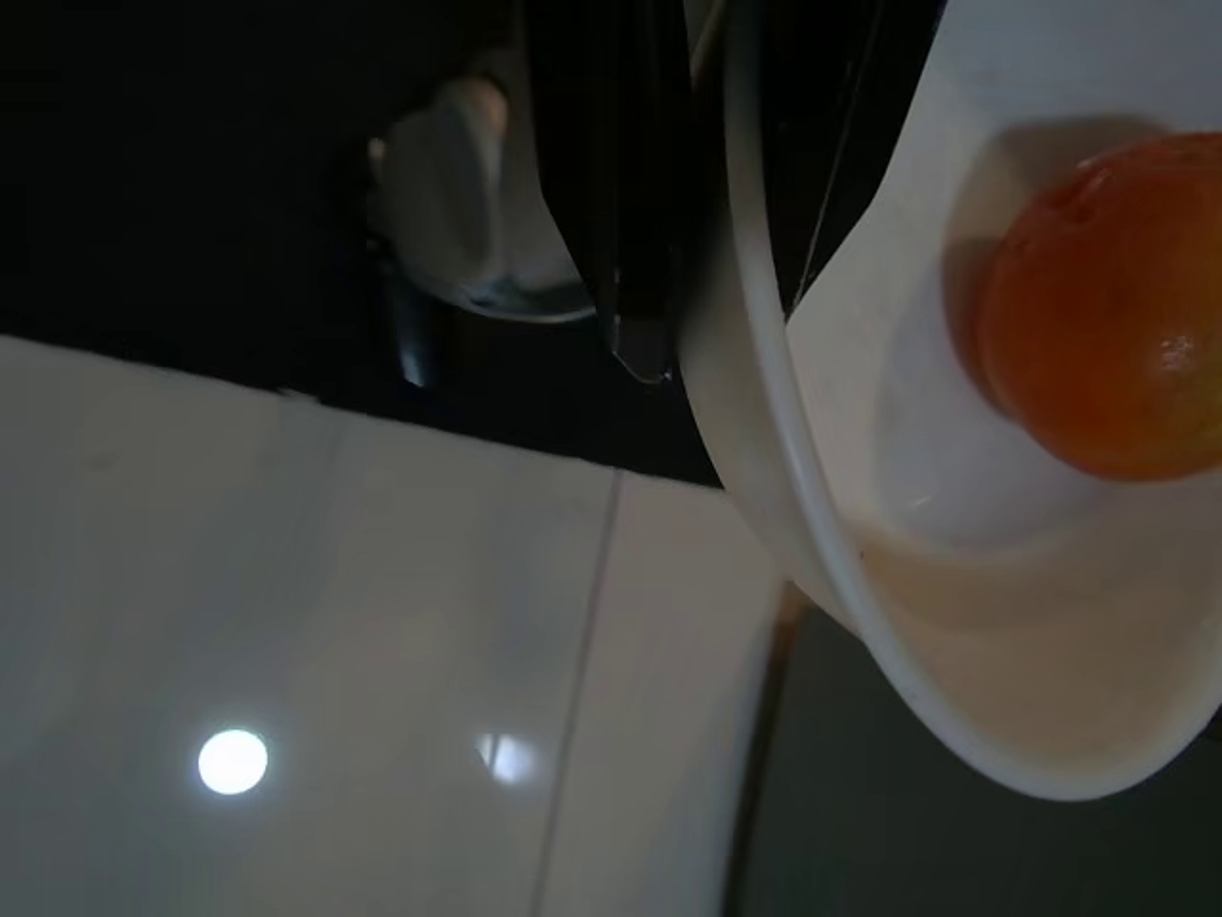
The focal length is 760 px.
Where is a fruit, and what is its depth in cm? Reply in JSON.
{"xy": [1108, 316], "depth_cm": 11.7}
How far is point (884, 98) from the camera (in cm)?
6.8
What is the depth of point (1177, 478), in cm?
13.1
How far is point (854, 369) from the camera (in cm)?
13.5
